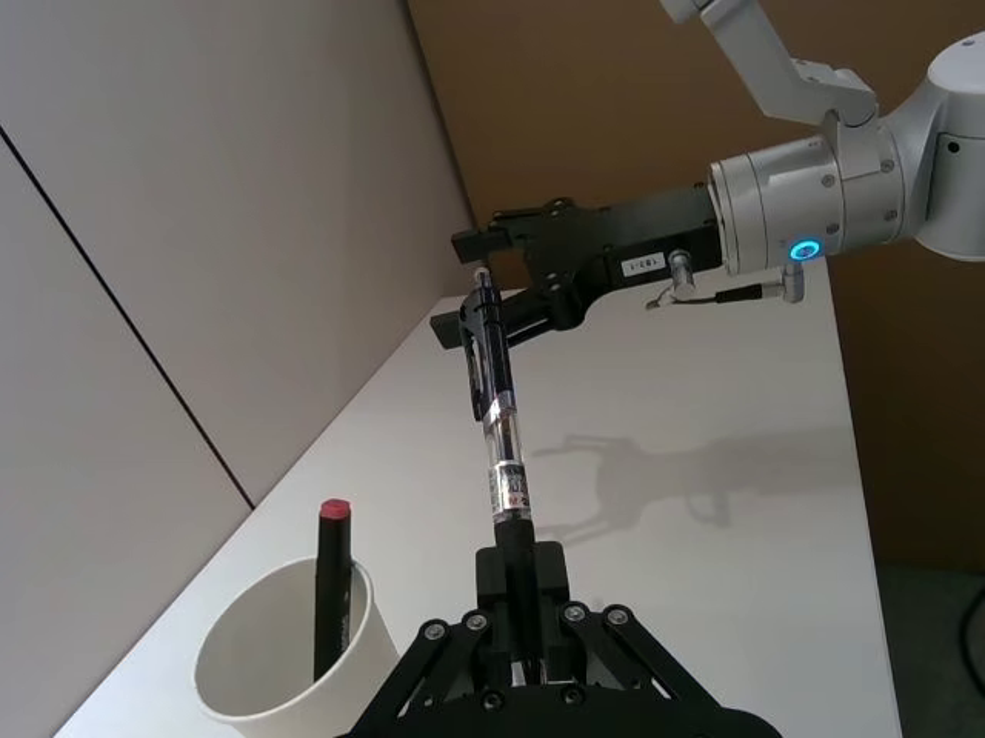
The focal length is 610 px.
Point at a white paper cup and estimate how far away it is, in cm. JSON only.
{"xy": [257, 688], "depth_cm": 31.2}
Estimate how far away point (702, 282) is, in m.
0.737
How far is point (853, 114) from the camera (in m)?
0.256
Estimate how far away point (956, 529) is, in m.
0.930
